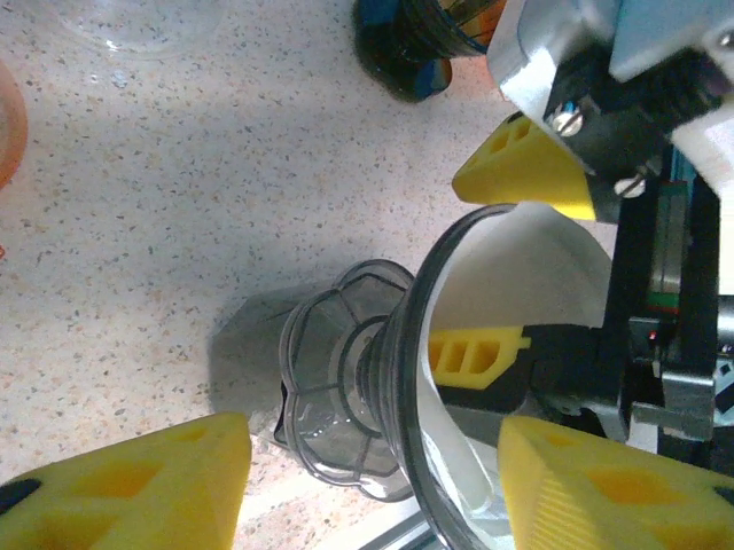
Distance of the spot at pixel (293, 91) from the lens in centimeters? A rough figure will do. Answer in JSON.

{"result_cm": 30}

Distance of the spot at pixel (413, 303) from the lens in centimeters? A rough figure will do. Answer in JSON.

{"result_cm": 10}

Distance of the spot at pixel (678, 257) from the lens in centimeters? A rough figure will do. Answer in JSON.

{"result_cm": 11}

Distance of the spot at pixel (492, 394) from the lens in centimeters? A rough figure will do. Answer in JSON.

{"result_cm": 12}

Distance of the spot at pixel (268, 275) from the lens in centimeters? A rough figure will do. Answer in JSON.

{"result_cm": 27}

